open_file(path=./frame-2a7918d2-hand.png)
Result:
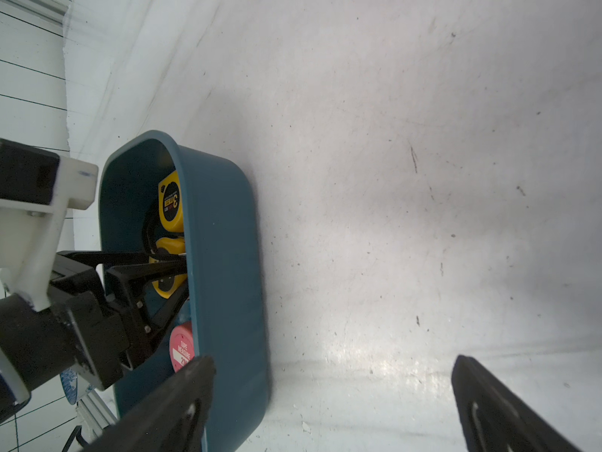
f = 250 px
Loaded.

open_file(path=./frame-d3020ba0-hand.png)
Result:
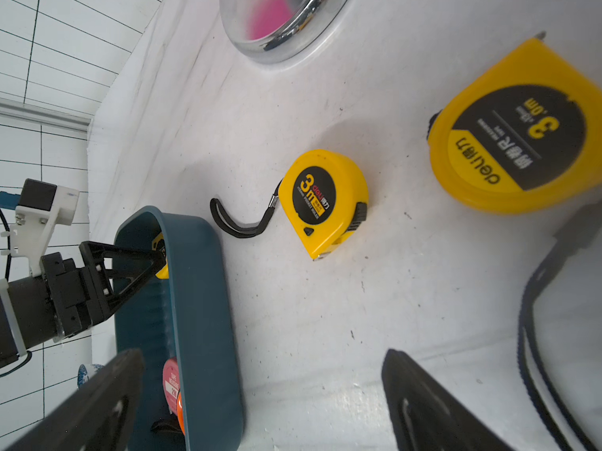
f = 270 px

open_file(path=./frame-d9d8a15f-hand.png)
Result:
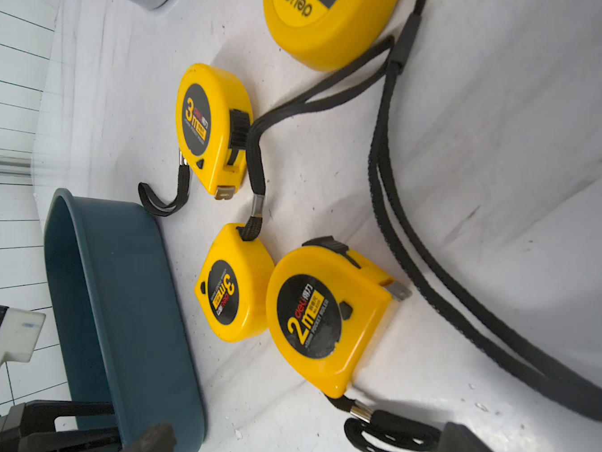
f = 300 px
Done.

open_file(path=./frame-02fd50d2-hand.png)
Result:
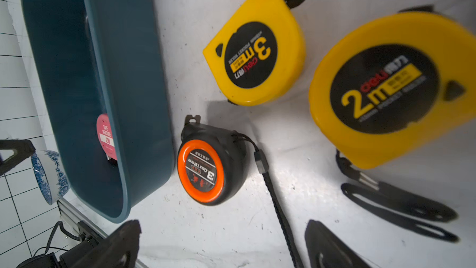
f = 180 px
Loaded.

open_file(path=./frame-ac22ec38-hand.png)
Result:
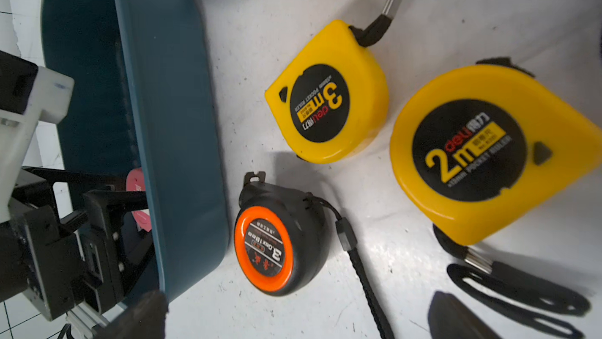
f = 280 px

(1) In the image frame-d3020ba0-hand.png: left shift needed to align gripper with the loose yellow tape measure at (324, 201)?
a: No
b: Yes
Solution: a
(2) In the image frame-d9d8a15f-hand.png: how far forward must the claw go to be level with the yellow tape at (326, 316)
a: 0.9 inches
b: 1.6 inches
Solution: b
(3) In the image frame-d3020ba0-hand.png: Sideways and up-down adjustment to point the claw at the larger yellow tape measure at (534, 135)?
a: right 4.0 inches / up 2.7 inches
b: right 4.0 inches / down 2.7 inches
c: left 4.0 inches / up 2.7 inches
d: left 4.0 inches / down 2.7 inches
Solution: a
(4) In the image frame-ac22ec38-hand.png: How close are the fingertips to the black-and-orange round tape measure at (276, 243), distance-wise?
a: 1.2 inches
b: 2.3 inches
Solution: b
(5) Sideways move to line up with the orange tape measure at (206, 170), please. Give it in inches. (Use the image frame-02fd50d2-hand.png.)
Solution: left 0.5 inches
